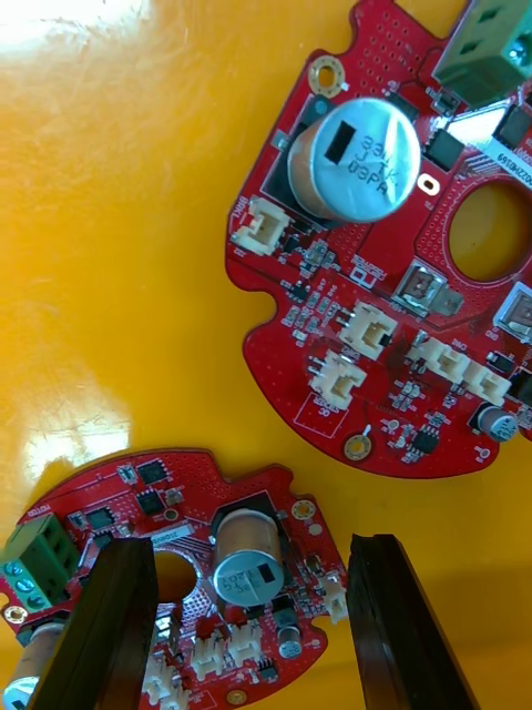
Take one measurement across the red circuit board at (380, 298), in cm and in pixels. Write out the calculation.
Real span: about 5.7 cm
Edges: (309, 441), (444, 172)
Span in pixels = sqrt((444 - 309)^2 + (441 - 172)^2) = 301 px
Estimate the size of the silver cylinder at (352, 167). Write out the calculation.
Real span: about 1.9 cm
Edges: (301, 204), (412, 127)
Span in pixels = sqrt((412 - 301)^2 + (204 - 127)^2) = 135 px
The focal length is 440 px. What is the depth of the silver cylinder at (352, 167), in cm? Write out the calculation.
Distance = focal length * real span / span in pixels = 440 * 1.9 / 135 = 6.2 cm
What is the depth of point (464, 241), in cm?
8.8
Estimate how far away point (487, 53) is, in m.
0.062
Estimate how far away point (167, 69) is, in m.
0.073
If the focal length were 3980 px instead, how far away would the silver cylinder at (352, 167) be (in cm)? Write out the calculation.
Distance = focal length * real span / span in pixels = 3980 * 1.9 / 135 = 56.0 cm
